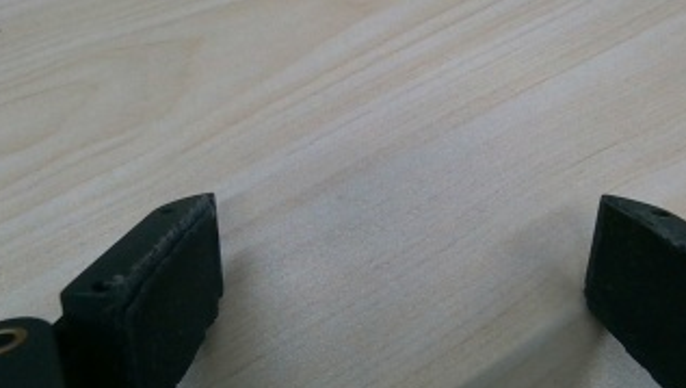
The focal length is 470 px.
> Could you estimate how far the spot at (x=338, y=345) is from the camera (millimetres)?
103mm
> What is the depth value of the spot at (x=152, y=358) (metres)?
0.064m
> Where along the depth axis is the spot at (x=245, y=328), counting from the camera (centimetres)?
10.6cm
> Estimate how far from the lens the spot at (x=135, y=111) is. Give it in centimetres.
13.4cm
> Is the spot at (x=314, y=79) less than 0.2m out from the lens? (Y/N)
Y
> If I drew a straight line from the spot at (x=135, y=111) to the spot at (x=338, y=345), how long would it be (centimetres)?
8.6cm
